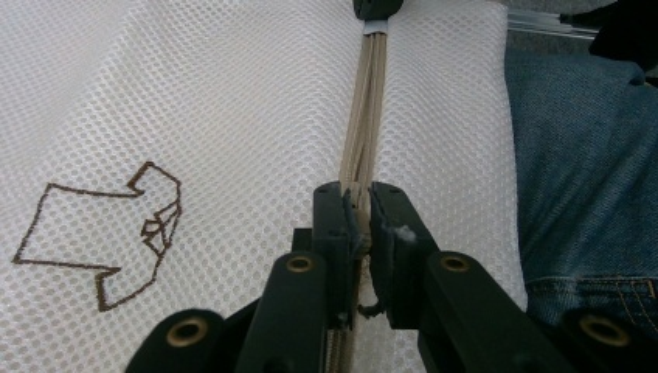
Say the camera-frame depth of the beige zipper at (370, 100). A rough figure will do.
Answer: roughly 16cm
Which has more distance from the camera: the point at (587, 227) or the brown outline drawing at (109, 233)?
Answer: the point at (587, 227)
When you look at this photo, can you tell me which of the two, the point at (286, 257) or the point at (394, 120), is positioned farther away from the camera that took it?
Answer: the point at (394, 120)
